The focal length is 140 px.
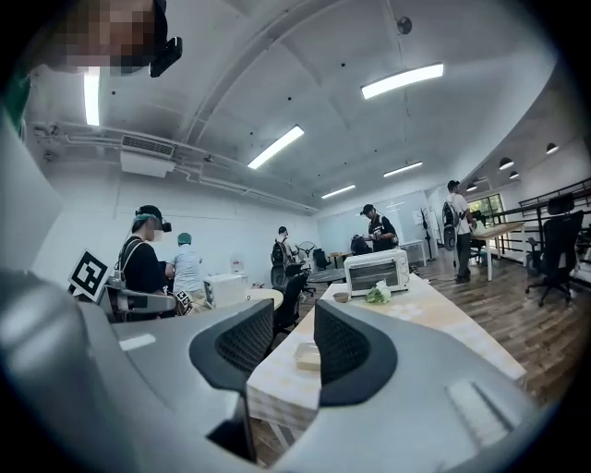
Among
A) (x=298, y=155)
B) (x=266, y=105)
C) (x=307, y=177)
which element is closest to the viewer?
(x=266, y=105)

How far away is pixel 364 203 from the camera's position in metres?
4.787

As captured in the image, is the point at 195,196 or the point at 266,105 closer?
the point at 266,105

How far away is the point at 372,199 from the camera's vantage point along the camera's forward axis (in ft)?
15.090

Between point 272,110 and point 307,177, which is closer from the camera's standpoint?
point 272,110

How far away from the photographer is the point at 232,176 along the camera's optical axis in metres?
3.305

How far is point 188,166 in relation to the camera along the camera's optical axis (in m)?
2.153

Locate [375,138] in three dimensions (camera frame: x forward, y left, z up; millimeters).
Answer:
(3065, -2234, 2555)

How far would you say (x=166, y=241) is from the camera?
82.30 inches

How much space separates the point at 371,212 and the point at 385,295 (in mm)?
1800

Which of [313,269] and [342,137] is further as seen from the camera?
[313,269]

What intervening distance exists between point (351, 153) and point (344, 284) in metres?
3.973

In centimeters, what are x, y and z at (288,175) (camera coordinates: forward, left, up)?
(445.2, 15.7, 188.8)

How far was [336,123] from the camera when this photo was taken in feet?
8.419

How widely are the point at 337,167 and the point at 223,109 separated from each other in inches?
149.62

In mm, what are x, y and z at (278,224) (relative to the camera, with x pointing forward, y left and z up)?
(4394, 472, 220)

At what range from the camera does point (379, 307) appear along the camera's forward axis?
2.152 feet

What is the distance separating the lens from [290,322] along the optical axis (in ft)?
4.651

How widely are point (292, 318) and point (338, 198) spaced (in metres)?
4.979

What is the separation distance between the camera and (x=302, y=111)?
217.8 cm

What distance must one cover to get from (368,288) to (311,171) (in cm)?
432.2

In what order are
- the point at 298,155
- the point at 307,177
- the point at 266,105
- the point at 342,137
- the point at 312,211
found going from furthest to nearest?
the point at 312,211 → the point at 307,177 → the point at 298,155 → the point at 342,137 → the point at 266,105

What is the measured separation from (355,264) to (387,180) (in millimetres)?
4925
